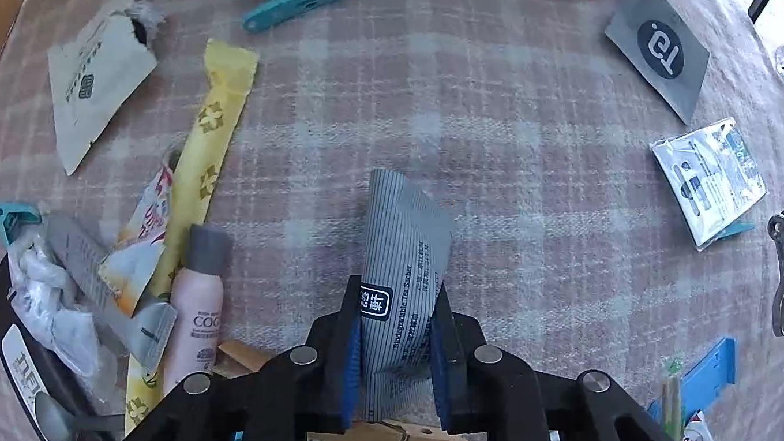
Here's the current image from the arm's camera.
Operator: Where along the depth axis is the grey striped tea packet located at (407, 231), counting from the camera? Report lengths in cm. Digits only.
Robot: 10
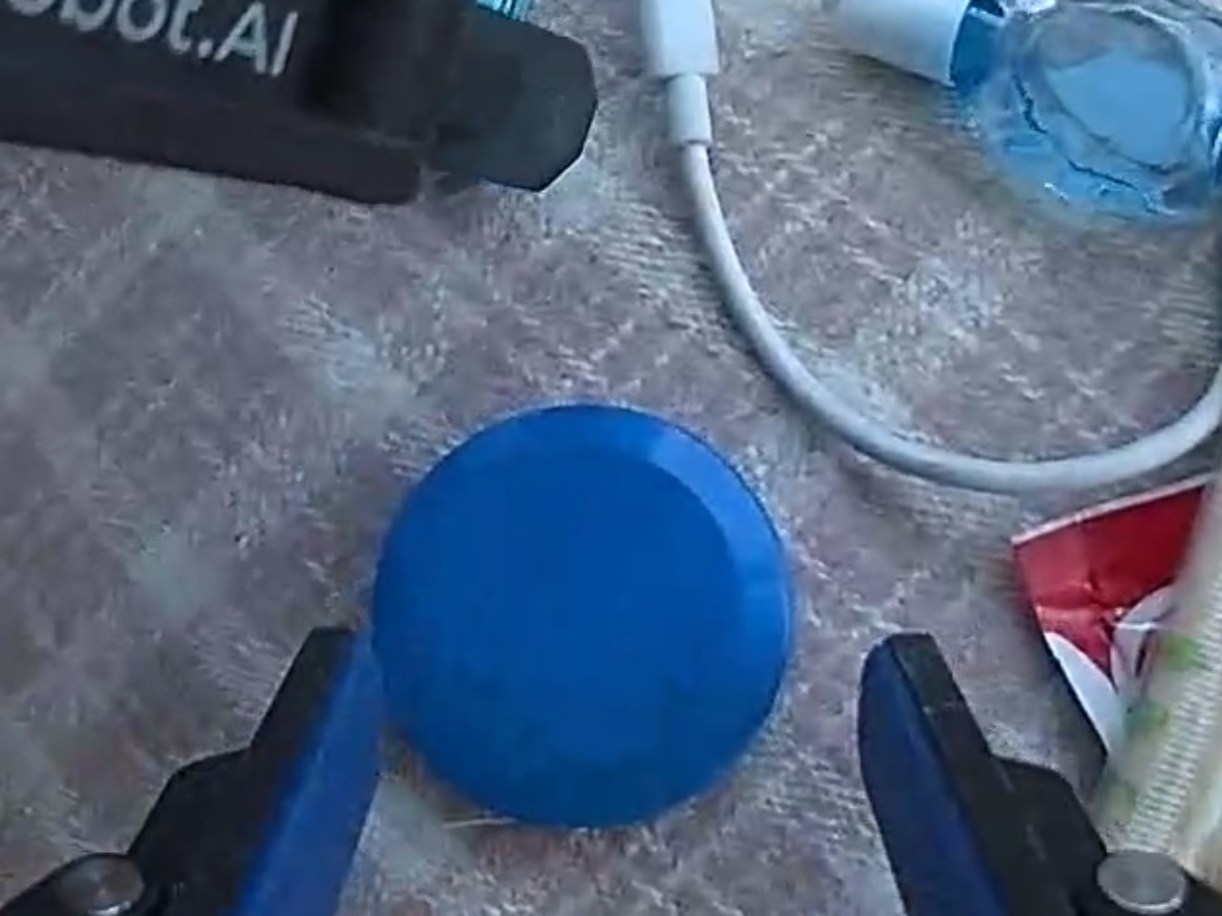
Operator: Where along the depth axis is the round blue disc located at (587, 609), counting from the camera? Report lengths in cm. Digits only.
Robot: 13
